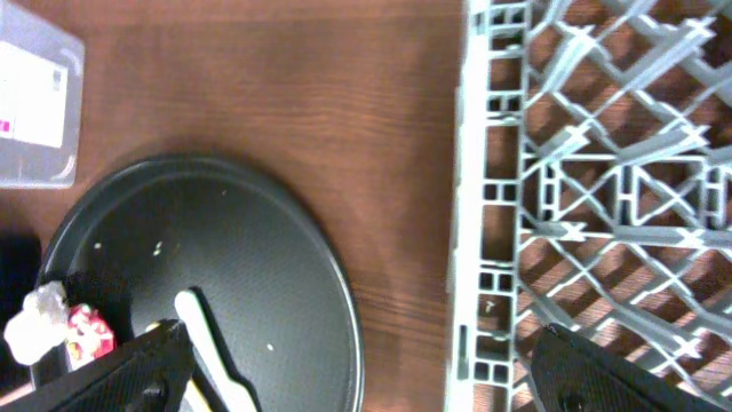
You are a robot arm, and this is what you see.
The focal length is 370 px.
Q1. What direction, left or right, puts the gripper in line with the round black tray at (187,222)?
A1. left

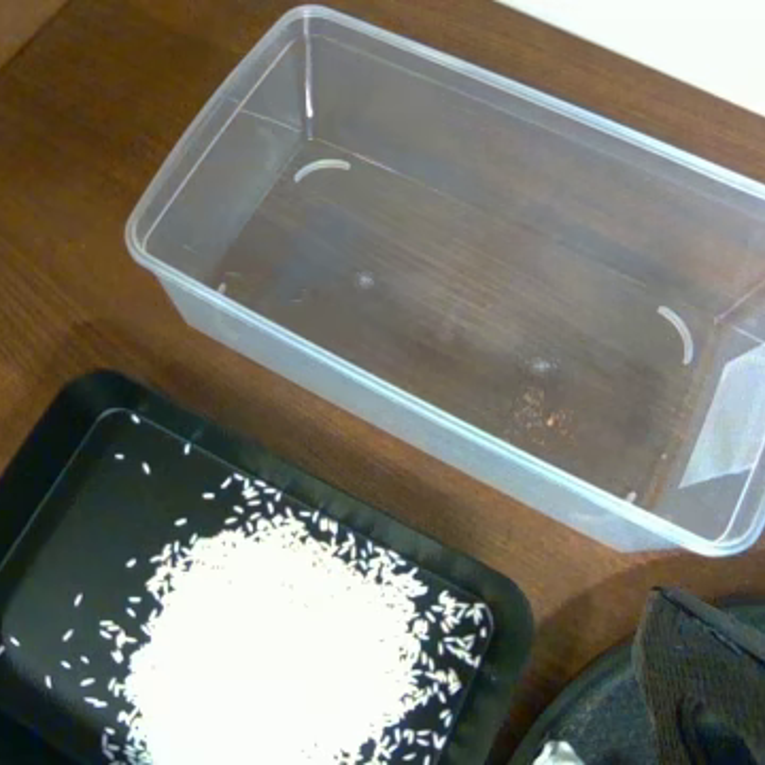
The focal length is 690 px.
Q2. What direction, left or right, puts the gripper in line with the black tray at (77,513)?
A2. left

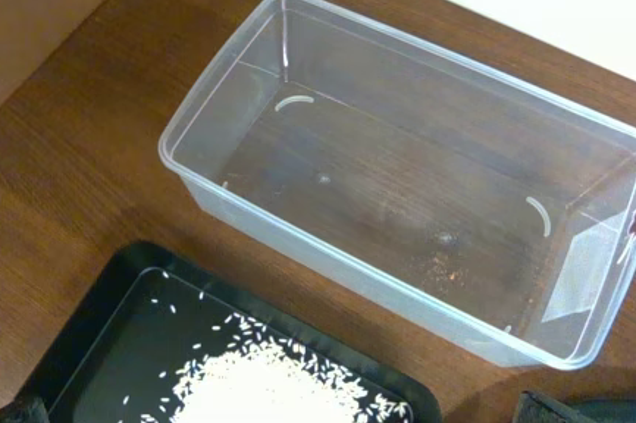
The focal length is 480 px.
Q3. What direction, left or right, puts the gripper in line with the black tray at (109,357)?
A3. left

